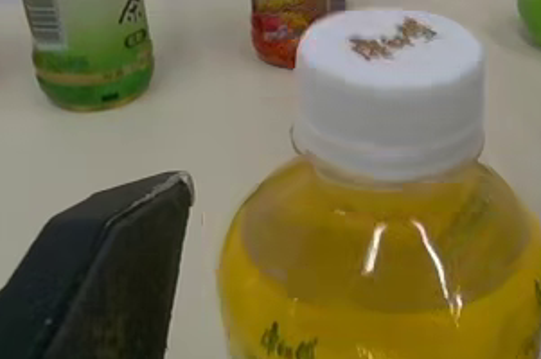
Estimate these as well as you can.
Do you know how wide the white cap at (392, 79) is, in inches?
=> 1.1 inches
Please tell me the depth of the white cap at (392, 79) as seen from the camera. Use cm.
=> 9.9 centimeters
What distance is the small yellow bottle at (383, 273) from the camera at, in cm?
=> 11.0 centimeters
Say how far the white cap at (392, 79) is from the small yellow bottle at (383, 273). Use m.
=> 0.032 meters
